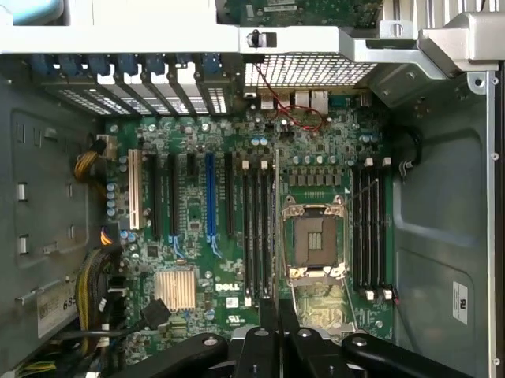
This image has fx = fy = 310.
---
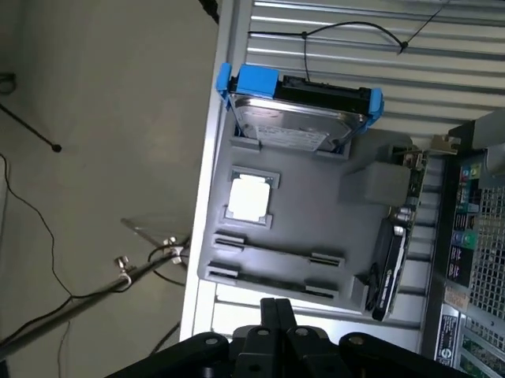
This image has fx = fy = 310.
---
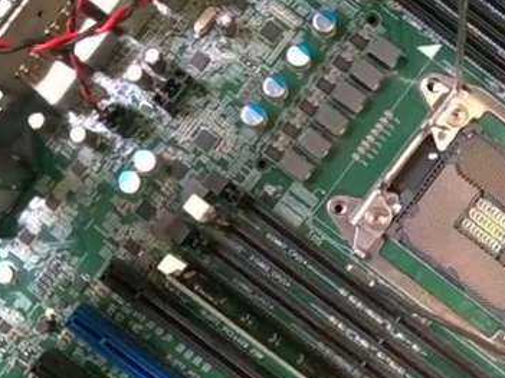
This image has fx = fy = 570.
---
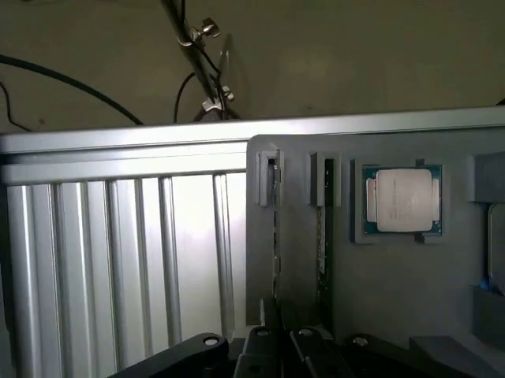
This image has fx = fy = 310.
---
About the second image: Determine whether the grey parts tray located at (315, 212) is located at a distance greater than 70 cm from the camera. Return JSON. {"estimate": false}
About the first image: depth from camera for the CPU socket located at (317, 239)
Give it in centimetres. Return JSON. {"estimate_cm": 35.3}
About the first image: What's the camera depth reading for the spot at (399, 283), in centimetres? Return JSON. {"estimate_cm": 34.6}
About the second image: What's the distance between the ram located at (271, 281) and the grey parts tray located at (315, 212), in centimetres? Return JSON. {"estimate_cm": 9.3}
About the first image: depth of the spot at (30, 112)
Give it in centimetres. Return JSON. {"estimate_cm": 23.1}
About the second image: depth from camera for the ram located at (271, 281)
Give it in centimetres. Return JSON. {"estimate_cm": 35.4}
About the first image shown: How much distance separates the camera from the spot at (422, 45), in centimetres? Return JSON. {"estimate_cm": 21.4}
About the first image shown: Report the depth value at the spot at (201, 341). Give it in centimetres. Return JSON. {"estimate_cm": 9.3}
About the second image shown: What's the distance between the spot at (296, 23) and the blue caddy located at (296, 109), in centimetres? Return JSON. {"estimate_cm": 21.7}
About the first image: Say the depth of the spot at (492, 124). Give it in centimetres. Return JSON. {"estimate_cm": 20.4}
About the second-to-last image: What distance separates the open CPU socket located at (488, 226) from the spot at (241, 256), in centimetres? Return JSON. {"estimate_cm": 9.1}
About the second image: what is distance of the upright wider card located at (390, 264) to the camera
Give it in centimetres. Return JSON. {"estimate_cm": 27.6}
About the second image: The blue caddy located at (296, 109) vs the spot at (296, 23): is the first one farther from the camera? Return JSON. {"estimate": false}
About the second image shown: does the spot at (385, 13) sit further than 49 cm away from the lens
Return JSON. {"estimate": false}
